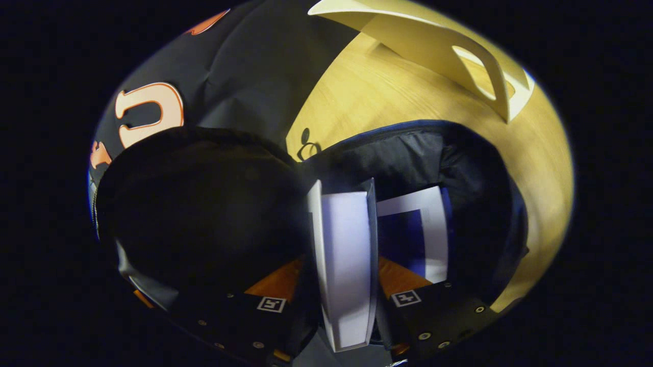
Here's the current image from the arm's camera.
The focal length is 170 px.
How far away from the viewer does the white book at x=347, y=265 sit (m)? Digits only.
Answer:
0.090
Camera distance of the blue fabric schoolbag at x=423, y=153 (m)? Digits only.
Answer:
0.137
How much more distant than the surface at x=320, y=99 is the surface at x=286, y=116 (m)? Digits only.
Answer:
0.118
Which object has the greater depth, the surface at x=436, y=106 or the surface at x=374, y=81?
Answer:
surface at x=374, y=81
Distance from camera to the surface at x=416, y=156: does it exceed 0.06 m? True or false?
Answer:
true
